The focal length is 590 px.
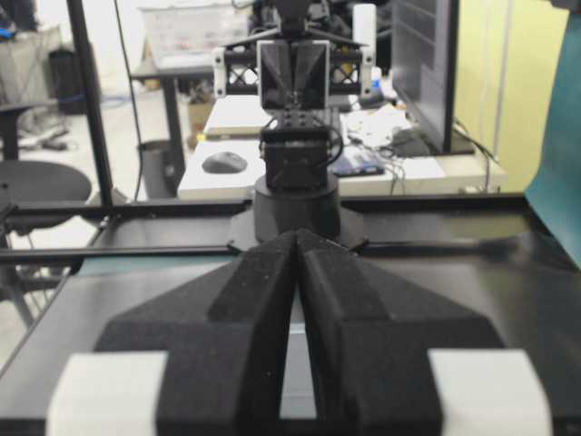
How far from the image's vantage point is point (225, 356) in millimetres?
79

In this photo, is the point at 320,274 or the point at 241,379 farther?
the point at 320,274

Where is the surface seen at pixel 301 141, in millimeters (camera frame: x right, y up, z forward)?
(17, 100, 690)

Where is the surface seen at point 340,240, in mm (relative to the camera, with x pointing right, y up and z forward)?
(69, -18, 757)

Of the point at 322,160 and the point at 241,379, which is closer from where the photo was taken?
the point at 241,379

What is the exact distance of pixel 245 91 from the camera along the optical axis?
0.623 metres

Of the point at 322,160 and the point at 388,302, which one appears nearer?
the point at 388,302

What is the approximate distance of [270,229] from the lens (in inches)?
29.15

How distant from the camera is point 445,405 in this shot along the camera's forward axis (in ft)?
0.220

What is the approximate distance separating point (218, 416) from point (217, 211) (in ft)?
2.741

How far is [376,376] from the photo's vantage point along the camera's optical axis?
7.7 cm

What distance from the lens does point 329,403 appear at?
0.102m

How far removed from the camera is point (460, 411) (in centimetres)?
6.6

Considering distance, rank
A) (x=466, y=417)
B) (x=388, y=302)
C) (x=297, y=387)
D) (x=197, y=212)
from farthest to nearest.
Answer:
1. (x=197, y=212)
2. (x=297, y=387)
3. (x=388, y=302)
4. (x=466, y=417)

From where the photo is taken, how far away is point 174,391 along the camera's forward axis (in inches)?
2.82

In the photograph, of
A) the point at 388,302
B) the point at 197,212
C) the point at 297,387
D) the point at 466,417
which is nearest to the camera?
the point at 466,417

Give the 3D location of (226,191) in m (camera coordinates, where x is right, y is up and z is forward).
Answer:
(-0.114, 0.067, 1.116)

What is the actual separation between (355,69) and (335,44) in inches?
1.28

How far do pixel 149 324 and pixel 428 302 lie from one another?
0.139 ft

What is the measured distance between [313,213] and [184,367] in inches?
25.45

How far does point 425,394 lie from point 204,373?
0.091ft

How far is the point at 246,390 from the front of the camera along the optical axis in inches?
3.08
